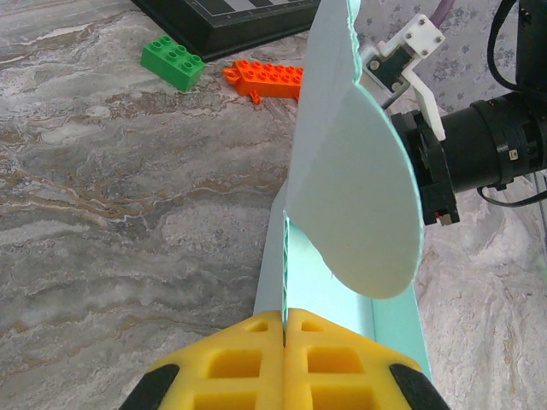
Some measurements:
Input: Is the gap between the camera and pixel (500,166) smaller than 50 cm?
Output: Yes.
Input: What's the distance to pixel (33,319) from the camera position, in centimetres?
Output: Approx. 17.1 cm.
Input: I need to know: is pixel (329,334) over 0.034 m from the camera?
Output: Yes.
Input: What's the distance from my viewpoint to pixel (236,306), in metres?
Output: Approx. 0.225 m.
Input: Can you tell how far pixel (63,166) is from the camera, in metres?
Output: Approx. 0.222 m.
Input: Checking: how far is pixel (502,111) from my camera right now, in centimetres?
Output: Approx. 21.6 cm.
